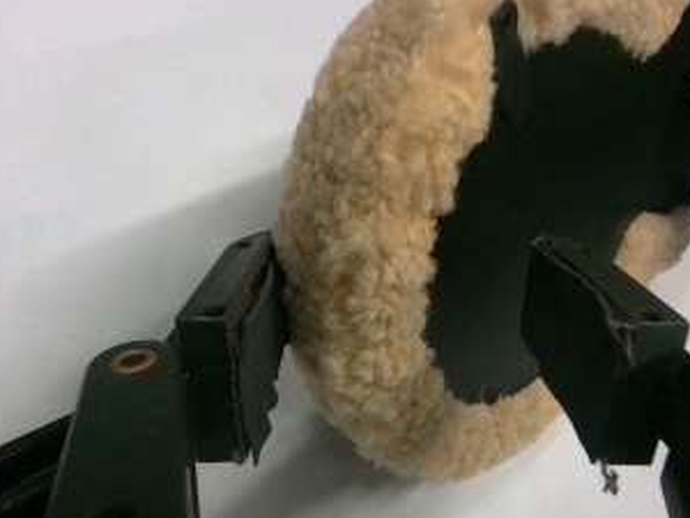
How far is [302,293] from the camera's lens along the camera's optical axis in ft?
0.287

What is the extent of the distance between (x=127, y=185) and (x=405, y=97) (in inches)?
4.96

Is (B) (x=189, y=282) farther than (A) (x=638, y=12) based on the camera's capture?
Yes

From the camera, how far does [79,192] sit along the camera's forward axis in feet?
0.532

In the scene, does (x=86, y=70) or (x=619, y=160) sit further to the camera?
(x=86, y=70)

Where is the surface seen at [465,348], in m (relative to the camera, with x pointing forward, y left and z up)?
(0.101, -0.025, -0.018)

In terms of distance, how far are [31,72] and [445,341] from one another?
184mm

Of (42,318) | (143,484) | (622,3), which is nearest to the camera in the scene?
(143,484)

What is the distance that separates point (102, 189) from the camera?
0.165 m

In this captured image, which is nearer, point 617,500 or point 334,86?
point 334,86

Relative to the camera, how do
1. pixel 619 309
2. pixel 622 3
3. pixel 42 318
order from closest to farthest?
pixel 619 309 → pixel 622 3 → pixel 42 318

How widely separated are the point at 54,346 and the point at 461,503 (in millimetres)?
116

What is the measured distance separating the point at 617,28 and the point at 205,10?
0.204m

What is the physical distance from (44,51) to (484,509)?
0.734ft

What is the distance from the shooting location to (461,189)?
88mm

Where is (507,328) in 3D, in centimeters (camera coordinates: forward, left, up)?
(11.1, -3.7, -1.6)

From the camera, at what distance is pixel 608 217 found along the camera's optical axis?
0.152 m

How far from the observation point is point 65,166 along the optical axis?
16.7cm

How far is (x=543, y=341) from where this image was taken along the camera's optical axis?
89 millimetres

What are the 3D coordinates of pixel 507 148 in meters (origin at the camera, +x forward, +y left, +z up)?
(0.093, -0.031, 0.021)

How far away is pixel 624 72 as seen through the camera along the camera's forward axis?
0.366 feet

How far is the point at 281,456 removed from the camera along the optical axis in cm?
13.1

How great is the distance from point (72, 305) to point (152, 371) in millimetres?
89
